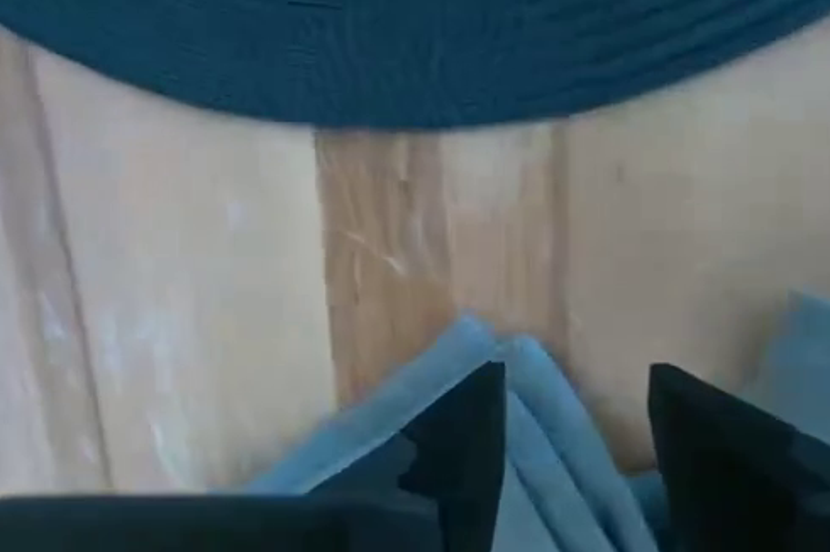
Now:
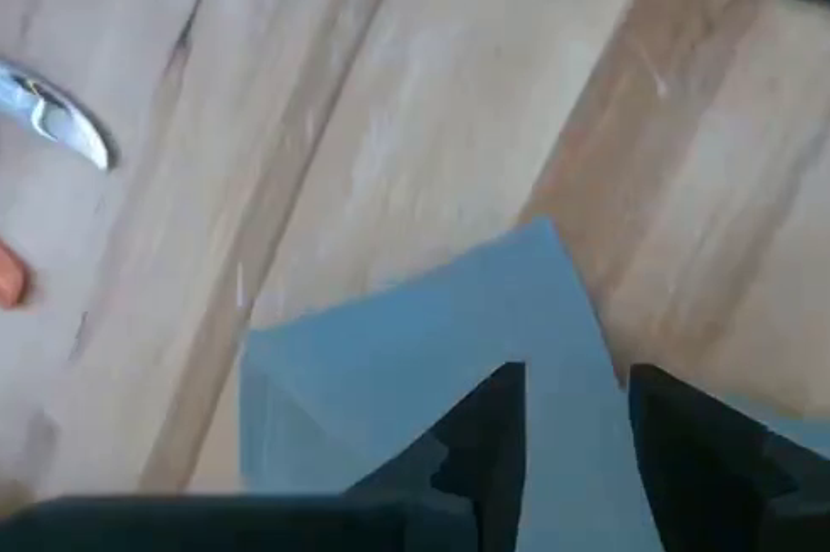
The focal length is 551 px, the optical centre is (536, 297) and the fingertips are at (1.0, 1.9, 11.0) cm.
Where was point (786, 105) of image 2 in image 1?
[515, 227]
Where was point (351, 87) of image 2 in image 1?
[105, 391]
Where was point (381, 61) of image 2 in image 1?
[121, 361]
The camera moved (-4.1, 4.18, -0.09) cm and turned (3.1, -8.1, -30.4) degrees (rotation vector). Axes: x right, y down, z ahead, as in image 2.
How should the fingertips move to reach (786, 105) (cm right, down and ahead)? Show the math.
In image 1: (515, 227)
Lens distortion: small
Without the rotation = (515, 227) rotated by (-3.1, 8.1, 30.4) degrees = (620, 275)
Parallax in y = 275 - 105 = 170 px
Pixels from centre = 275 - 297 = -22 px
Depth = (focal length * move down - pixels from centre * move ahead) / parallax = (551 * 4.18 - (-22) * (-0.09)) / 170 = (2303.18 - 1.98) / 170 = 2301.2 / 170 = 13.5 cm
Right of the camera = (x - centre x) * depth / focal length = (786 - 536) * 13.5 / 551 = 6.1 cm
Down from the camera = (y - centre y) * depth / focal length = (105 - 297) * 13.5 / 551 = -4.7 cm
Offset = (right, down, depth) - fingertips = (6.1, -4.7, 13.5) - (1.0, 1.9, 11.0) = (5.1, -6.6, 2.5) cm
If I closed now, would that point be between the fingertips? no
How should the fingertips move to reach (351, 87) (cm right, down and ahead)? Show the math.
In image 1: (105, 391)
Lens distortion: small
Without the rotation = (105, 391) rotated by (-3.1, 8.1, 30.4) degrees = (219, 219)
Parallax in x = 219 - 351 = -132 px
Pixels from centre = 219 - 536 = -317 px
Depth = (focal length * move right - pixels from centre * move ahead) / parallax = (551 * (-4.1) - (-317) * (-0.09)) / (-132) = (-2259.1 - 28.53) / (-132) = -2287.63 / (-132) = 17.3 cm
Right of the camera = (x - centre x) * depth / focal length = (351 - 536) * 17.3 / 551 = -5.8 cm
Down from the camera = (y - centre y) * depth / focal length = (87 - 297) * 17.3 / 551 = -6.6 cm
Offset = (right, down, depth) - fingertips = (-5.8, -6.6, 17.3) - (1.0, 1.9, 11.0) = (-6.8, -8.5, 6.3) cm
If I closed now, would that point be between the fingertips? no
